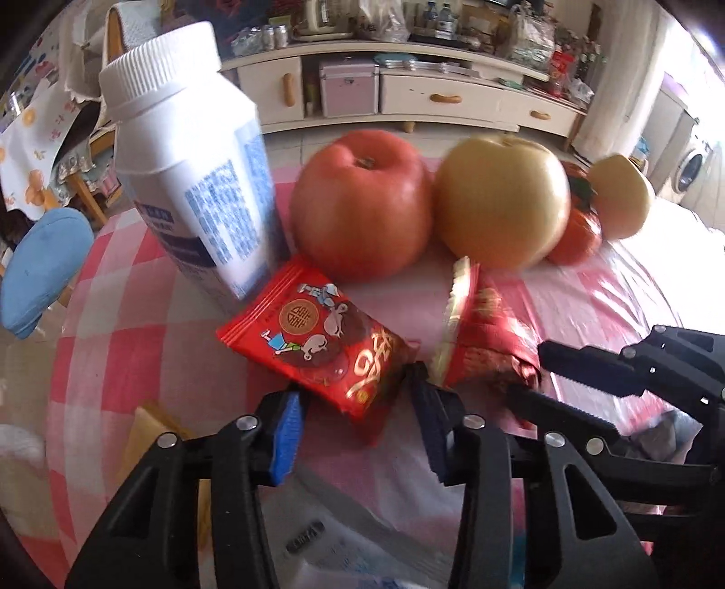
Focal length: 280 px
Query: I want to know how far the checked worktop located at (x=127, y=345) is from the spot at pixel (x=578, y=375). In inches, please. Just the number.
Result: 10.0
Query: Please give distance of the white bottle located at (x=190, y=177) from the red apple located at (x=363, y=204). In inches, please. Just the number.
Result: 2.6
Query: Between the bright red snack packet located at (x=317, y=345) and the large yellow pear located at (x=503, y=204), what's the distance in inches? Just the number.
Result: 4.1
Query: is the spot at pixel (x=376, y=384) closer than 3 inches to the camera
True or false?
Result: False.
Query: Compared with the white bottle located at (x=190, y=177), is the bright red snack packet located at (x=317, y=345) farther from the camera? True or false?
Result: True.
Query: In terms of distance to the camera, which is greater: the checked worktop located at (x=127, y=345) or the spot at pixel (x=578, y=375)?
Result: checked worktop located at (x=127, y=345)
